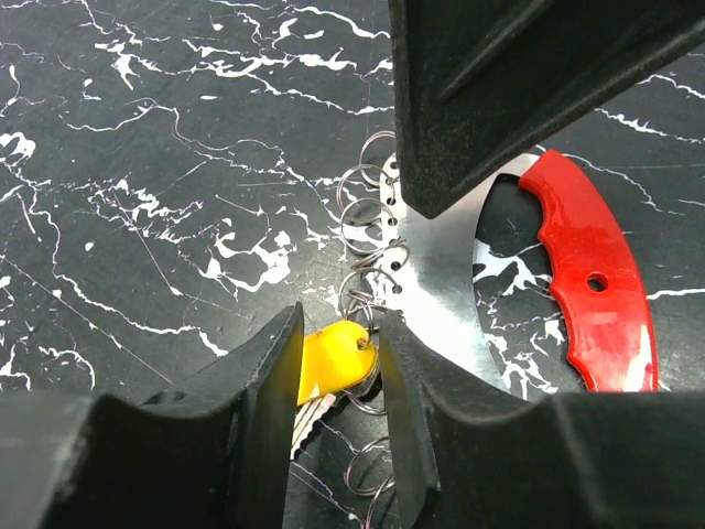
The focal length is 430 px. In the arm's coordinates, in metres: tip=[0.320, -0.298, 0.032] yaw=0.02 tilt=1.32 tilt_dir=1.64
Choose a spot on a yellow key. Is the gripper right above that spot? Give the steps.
Yellow key: at (334, 363)
Going straight down, the gripper lands at: (342, 327)
Gap right in the image ≈ -0.003 m
Gap up in the image ≈ -0.013 m
Image right, in the arm's axes = (cos(yaw), sin(yaw)) = (cos(0.02), sin(0.02)) = (1.000, 0.020)
Image up, in the arm's axes = (-sin(yaw), cos(yaw)) = (-0.020, 1.000)
Move = gap right * image right + gap up * image up = -0.003 * (1.000, 0.020) + (-0.013) * (-0.020, 1.000) = (-0.003, -0.013) m
Goal = tip + move = (0.320, -0.298) + (-0.003, -0.013) = (0.317, -0.311) m
Length of the move = sqrt((-0.003)^2 + (-0.013)^2) = 0.013 m
Lined up (within 0.02 m)? 0.013 < 0.02, so yes
